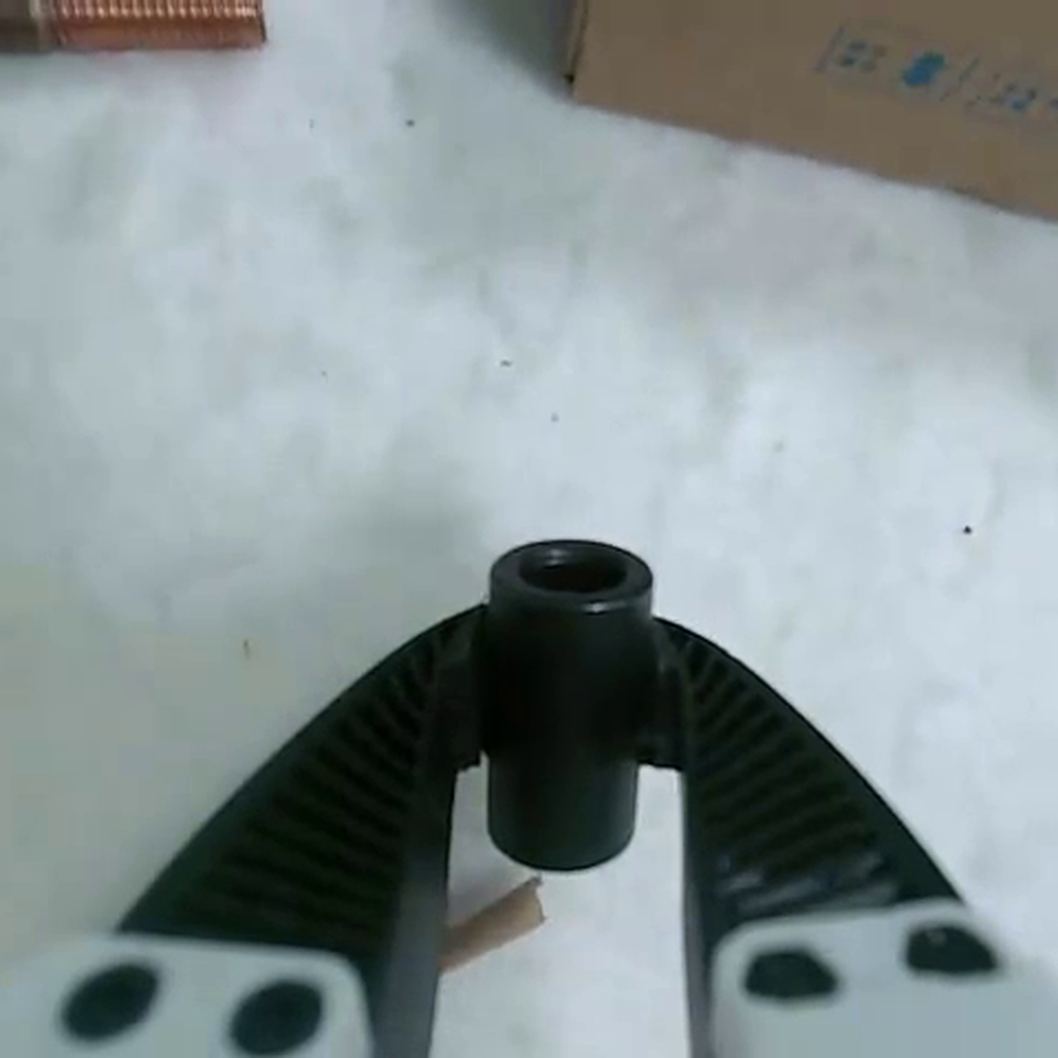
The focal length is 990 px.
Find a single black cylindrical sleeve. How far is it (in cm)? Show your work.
Location: (567, 726)
Opposite edges: (570, 869), (576, 541)
Size in pixels = sqrt((576 - 570)^2 + (869 - 541)^2) = 328 px
Physical size: about 4.0 cm
Depth = focal length * physical size / size in pixels = 990 * 4.0 / 328 = 12.1 cm
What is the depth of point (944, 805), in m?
0.15
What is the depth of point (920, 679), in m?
0.15
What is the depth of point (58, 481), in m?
0.13
